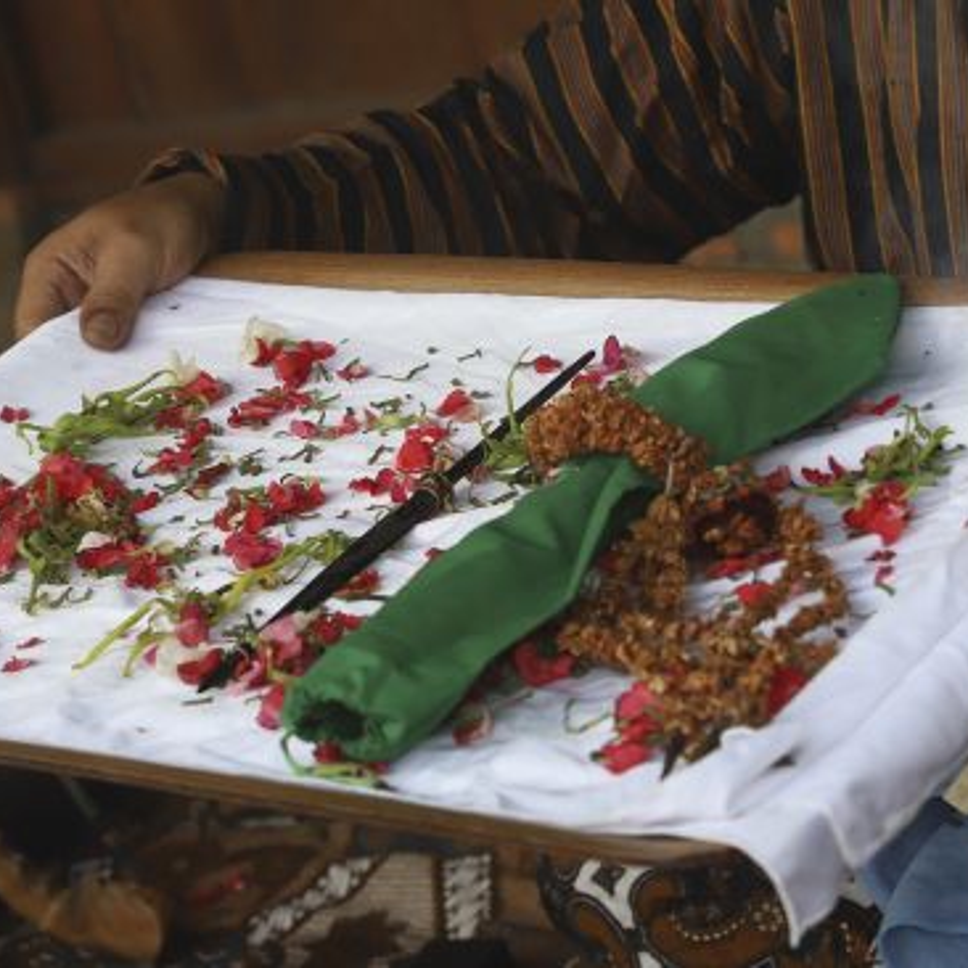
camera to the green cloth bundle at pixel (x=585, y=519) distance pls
Around 1348 millimetres.
